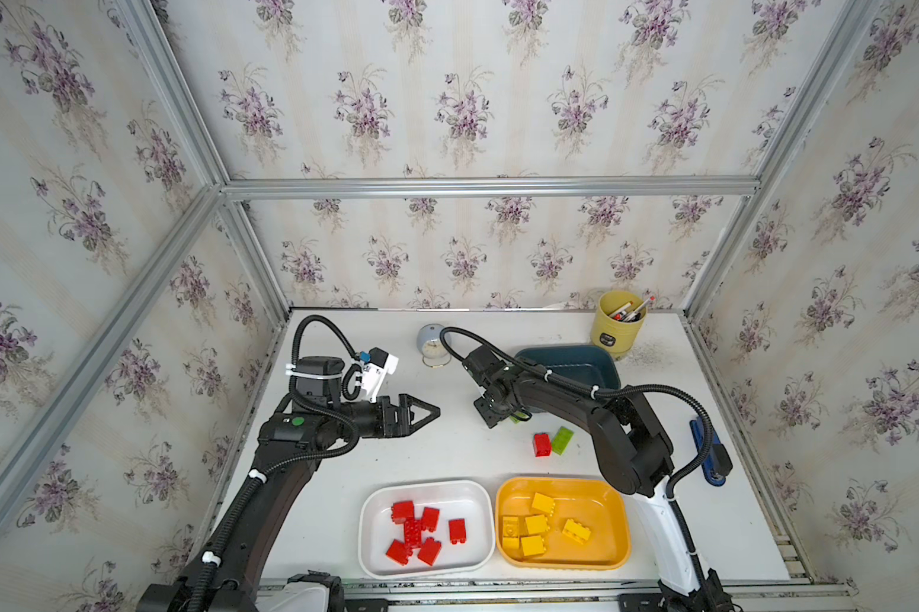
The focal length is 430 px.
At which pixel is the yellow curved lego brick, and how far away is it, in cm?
(510, 527), 85.1 cm
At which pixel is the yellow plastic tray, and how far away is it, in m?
(543, 524), 0.829 m
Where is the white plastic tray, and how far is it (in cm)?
(406, 529), 81.4 cm
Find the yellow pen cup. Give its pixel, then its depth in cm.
(620, 316), 108.2 cm
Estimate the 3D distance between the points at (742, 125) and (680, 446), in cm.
70.4
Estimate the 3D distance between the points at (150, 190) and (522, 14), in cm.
75.2
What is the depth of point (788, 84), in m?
0.856
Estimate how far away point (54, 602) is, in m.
0.590
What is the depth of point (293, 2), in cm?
77.7
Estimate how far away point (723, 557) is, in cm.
82.4
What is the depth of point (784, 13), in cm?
77.5
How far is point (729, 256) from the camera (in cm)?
111.3
